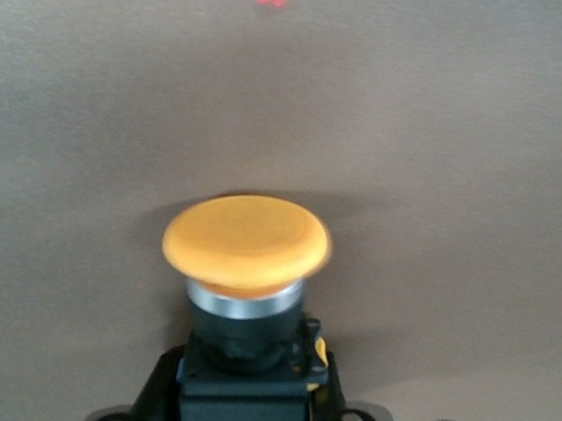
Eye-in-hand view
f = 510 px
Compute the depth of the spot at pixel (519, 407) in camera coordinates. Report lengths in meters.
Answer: 0.168 meters
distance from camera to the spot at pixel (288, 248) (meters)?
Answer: 0.117 meters
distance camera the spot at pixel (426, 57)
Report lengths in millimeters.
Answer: 126 millimeters
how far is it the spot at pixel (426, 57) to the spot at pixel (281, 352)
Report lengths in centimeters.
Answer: 8.3 centimeters
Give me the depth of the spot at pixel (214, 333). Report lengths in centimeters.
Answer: 12.4 centimeters
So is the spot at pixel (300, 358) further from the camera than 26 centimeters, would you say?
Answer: nope
